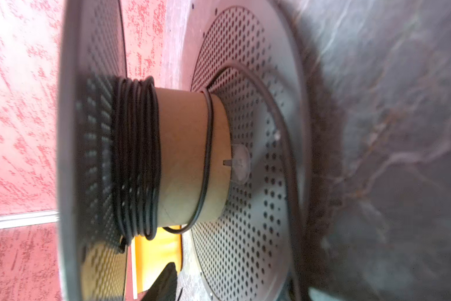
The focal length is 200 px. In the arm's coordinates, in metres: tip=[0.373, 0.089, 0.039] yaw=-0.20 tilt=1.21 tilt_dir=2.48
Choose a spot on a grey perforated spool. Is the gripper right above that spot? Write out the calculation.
Grey perforated spool: pixel (242, 244)
Spot straight below the gripper: (252, 265)
Gap right in the picture ~ -0.011 m
Gap up in the picture ~ 0.006 m
Picture right, in the arm's axes = (cos(yaw), sin(yaw)) = (cos(-0.20), sin(-0.20)) = (0.980, -0.199)
Picture up, in the arm's axes = (-sin(yaw), cos(yaw)) = (0.199, 0.980)
Move = gap right * picture right + gap up * picture up = -0.011 * (0.980, -0.199) + 0.006 * (0.199, 0.980) = (-0.010, 0.008) m
New position = tip + move = (0.373, 0.089) + (-0.010, 0.008) = (0.363, 0.097) m
Distance to move = sqrt((-0.010)**2 + 0.008**2) = 0.013 m
Lined up (within 0.02 m)? 0.013 < 0.02, so yes
